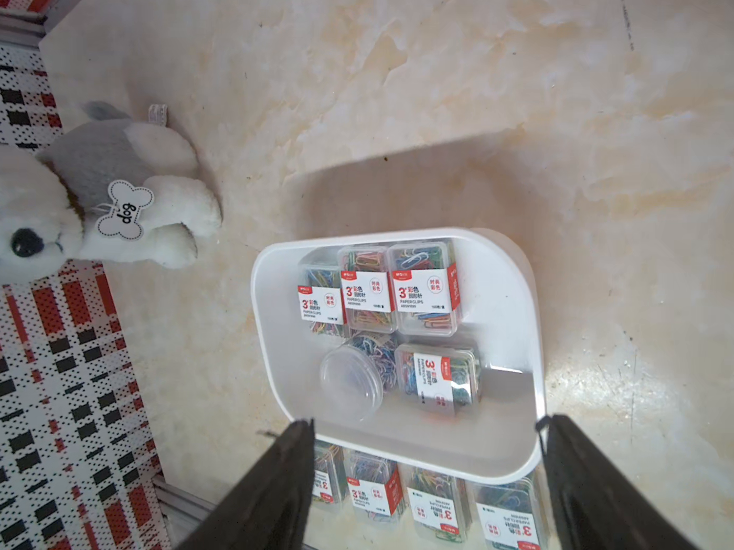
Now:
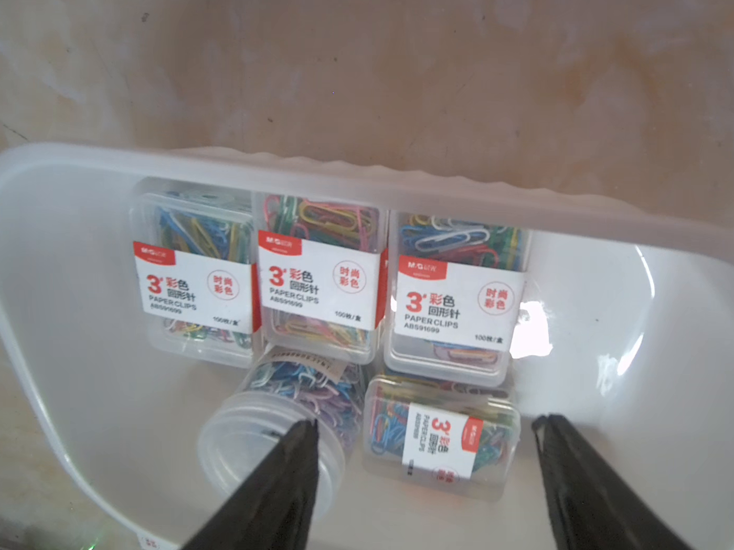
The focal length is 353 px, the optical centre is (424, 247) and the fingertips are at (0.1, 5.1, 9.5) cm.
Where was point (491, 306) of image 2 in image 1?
[434, 288]
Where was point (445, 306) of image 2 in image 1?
[415, 292]
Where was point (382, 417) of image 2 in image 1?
[405, 367]
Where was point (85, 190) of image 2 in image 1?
[283, 264]
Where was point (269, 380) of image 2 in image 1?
[349, 344]
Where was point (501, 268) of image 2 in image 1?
[434, 268]
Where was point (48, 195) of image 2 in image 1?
[272, 267]
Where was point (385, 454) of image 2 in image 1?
[411, 392]
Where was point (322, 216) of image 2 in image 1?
[365, 261]
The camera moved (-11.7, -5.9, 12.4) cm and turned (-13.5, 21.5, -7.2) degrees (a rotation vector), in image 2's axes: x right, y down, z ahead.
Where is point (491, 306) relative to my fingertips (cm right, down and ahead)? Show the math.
In image 1: (434, 288)
Lens distortion: small
With the camera's turn undone = (434, 288) rotated by (13.5, -21.5, 7.2) degrees = (296, 196)
Parallax in x = 296 - 491 = -195 px
Pixels from centre = 296 - 424 = -128 px
Depth = (focal length × move right - pixels from centre × move ahead) / parallax = (353 × (-11.7) - (-128) × 12.4) / (-195) = (-4130.1 - (-1587.2)) / (-195) = -2542.9 / (-195) = 13.0 cm
Right of the camera ≈ 2.4 cm
Down from the camera ≈ 2.0 cm
From the fingertips = (right, down, depth) - fingertips = (2.4, 2.0, 13.0) - (0.1, 5.1, 9.5) = (2.3, -3.1, 3.5) cm
If I closed now, would that point be between the fingertips? no
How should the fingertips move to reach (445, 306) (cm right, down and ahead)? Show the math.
In image 1: (415, 292)
Lens distortion: small
With the camera's turn undone = (415, 292) rotated by (13.5, -21.5, 7.2) degrees = (274, 197)
Parallax in x = 274 - 445 = -171 px
Pixels from centre = 274 - 424 = -150 px
Depth = (focal length × move right - pixels from centre × move ahead) / parallax = (353 × (-11.7) - (-150) × 12.4) / (-171) = (-4130.1 - (-1860)) / (-171) = -2270.1 / (-171) = 13.3 cm
Right of the camera = (x - centre x) × depth / focal length = (445 - 424) × 13.3 / 353 = 0.8 cm
Down from the camera = (y - centre y) × depth / focal length = (306 - 247) × 13.3 / 353 = 2.2 cm
From the fingertips = (right, down, depth) - fingertips = (0.8, 2.2, 13.3) - (0.1, 5.1, 9.5) = (0.7, -2.9, 3.8) cm
If I closed now, would that point be between the fingertips? no
